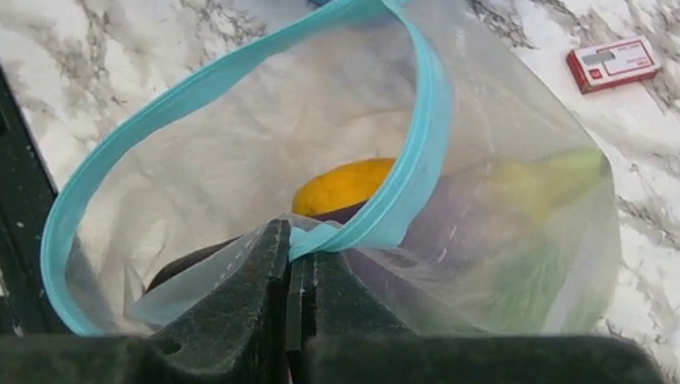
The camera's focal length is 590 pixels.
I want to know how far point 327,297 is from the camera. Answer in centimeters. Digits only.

9

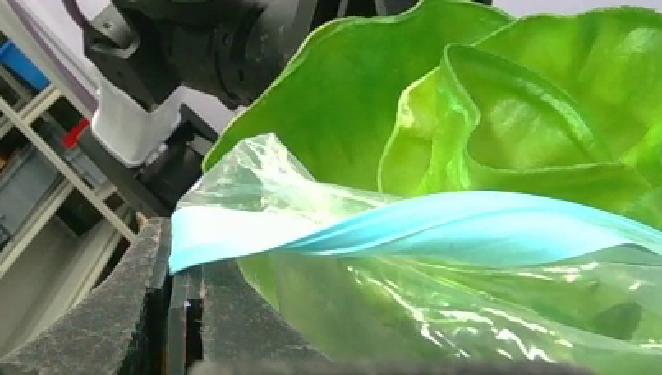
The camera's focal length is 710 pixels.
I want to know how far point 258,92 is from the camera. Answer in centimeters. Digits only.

31

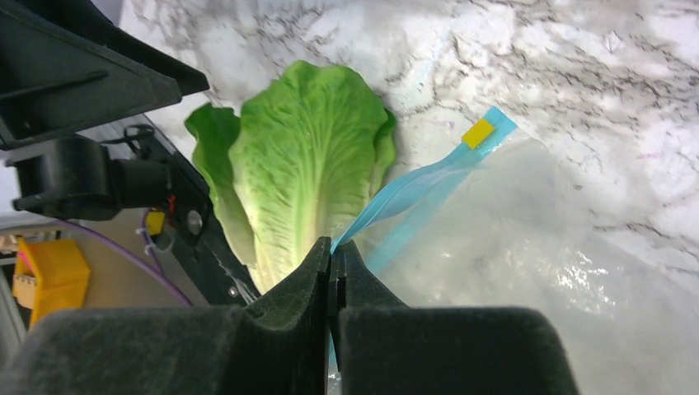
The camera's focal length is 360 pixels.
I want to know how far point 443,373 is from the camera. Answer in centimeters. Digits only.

3

